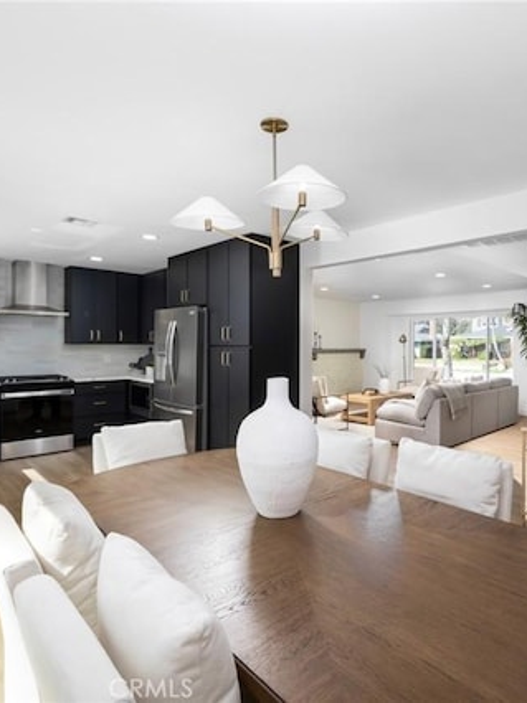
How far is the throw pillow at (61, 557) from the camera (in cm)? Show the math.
Opposite edges: (33, 473), (97, 630)
Real size ≈ 45.8 cm
Size in the image = √((97 - 33)² + (630 - 473)²) = 170 px
Focal length ≈ 460 px
Depth = focal length × real size / size in the image = 460 × 45.8 / 170 = 123.9 cm
